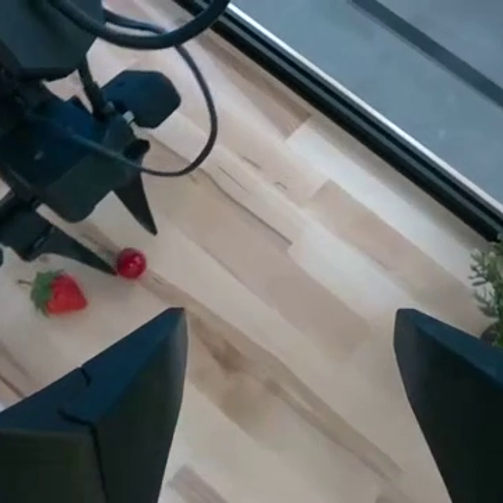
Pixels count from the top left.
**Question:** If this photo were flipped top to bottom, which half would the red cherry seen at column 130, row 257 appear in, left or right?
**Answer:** left

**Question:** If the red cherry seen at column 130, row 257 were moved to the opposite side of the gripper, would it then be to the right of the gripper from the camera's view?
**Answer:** yes

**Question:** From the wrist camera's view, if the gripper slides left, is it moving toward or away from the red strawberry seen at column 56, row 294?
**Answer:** toward

